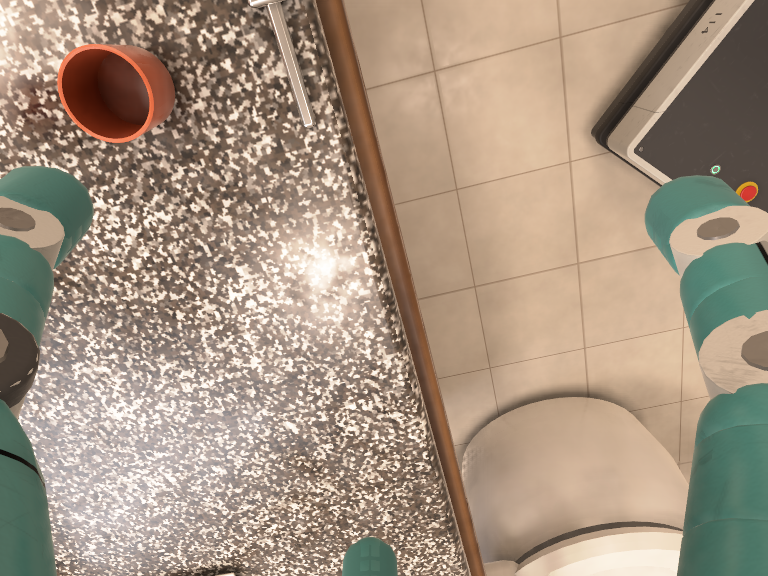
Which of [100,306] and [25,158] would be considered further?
[100,306]

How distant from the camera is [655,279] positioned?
1.479 m

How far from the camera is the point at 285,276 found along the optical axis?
1.644 feet

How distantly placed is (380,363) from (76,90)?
36.8cm

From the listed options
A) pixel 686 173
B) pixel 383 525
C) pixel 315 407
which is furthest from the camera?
pixel 686 173

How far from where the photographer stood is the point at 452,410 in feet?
5.554

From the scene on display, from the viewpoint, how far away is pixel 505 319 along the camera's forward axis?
1.533m

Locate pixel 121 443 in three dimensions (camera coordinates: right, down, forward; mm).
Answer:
(-311, 184, 598)

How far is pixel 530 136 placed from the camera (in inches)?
50.59

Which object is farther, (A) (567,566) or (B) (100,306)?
(A) (567,566)

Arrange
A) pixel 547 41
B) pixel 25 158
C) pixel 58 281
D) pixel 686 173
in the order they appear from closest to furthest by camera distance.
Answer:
pixel 25 158 → pixel 58 281 → pixel 686 173 → pixel 547 41

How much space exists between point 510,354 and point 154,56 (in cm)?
138.2

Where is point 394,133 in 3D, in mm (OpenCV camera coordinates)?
(27, -390, 1276)

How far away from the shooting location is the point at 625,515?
4.163 feet

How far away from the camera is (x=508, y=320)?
5.036 ft

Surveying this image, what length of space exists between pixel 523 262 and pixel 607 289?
0.276 meters

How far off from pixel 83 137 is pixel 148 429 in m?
0.332

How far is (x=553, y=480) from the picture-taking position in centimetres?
136.5

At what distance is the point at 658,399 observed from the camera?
168.6cm

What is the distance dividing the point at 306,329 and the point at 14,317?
458 millimetres

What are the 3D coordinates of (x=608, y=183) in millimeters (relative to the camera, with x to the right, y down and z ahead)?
(598, -278, 1344)

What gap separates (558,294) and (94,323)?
4.171 ft
